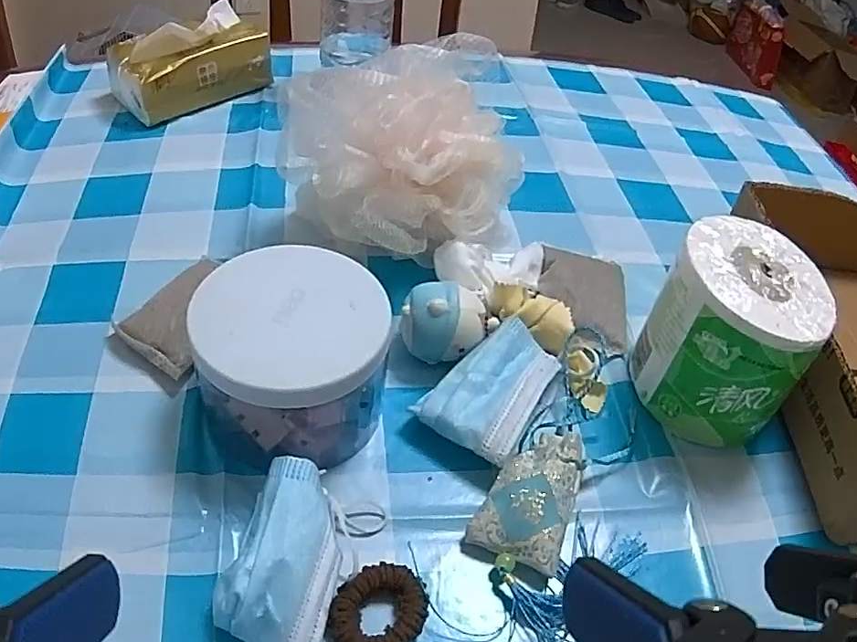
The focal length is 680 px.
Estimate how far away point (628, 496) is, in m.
0.34
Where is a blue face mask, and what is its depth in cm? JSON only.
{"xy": [270, 596], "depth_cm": 27.6}
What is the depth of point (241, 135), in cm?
54.9
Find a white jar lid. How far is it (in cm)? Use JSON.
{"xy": [286, 325], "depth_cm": 31.7}
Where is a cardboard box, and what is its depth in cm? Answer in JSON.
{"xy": [824, 65], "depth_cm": 225.6}
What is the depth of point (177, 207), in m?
0.48
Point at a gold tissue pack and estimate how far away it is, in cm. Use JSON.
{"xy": [169, 73], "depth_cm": 53.2}
